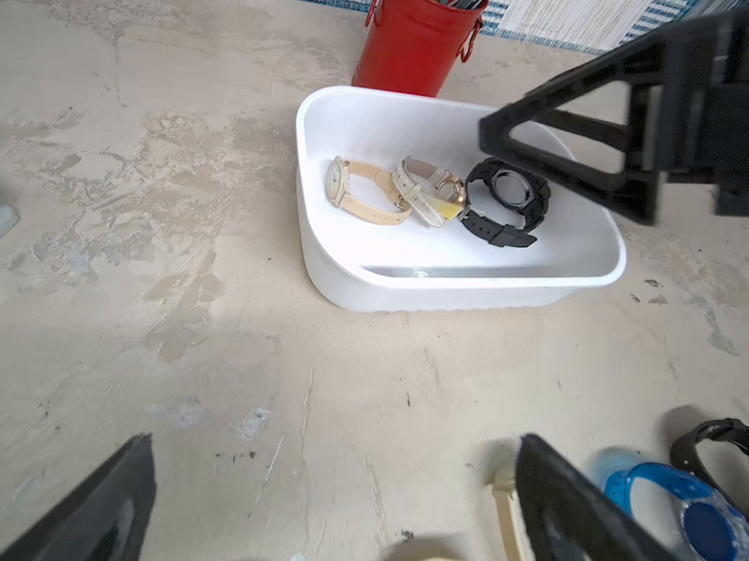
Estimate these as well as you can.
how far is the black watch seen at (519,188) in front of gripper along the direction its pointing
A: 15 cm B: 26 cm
B
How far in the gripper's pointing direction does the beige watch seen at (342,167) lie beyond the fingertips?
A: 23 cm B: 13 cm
A
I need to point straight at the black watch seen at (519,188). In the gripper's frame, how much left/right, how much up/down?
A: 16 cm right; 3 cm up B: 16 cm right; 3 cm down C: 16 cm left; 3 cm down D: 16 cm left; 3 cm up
B
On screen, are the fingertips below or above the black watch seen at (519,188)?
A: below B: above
A
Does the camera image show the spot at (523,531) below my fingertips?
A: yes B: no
A
